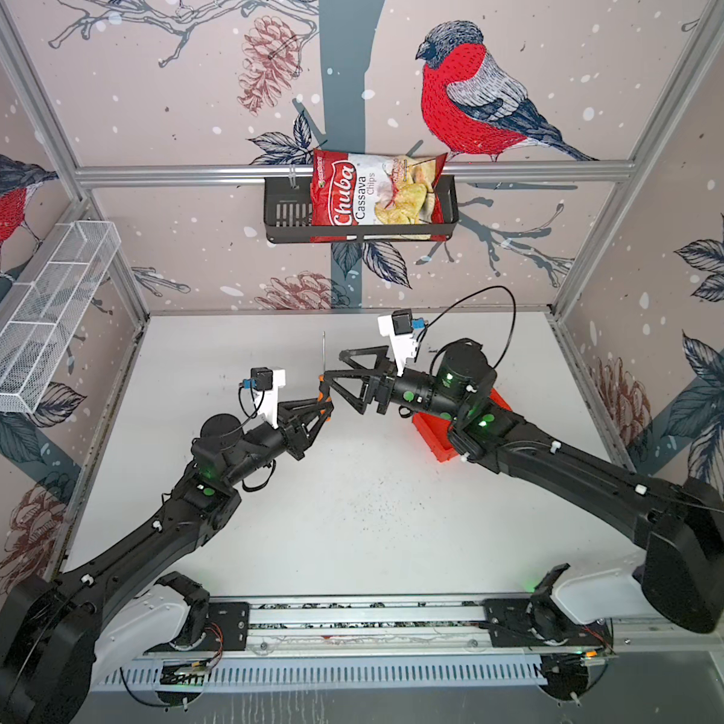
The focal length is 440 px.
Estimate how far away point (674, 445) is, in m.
0.86
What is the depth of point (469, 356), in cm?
58.1
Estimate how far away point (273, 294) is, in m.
1.24
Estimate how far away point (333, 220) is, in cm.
90.2
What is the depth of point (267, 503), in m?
0.89
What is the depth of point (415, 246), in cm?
113.1
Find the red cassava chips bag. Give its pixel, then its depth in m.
(366, 191), 0.888 m
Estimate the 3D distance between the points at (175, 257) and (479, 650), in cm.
105.9
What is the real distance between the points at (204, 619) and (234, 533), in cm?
18.9
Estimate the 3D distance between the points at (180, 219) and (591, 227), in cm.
100.0
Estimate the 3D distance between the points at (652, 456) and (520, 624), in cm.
47.1
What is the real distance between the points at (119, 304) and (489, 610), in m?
1.10
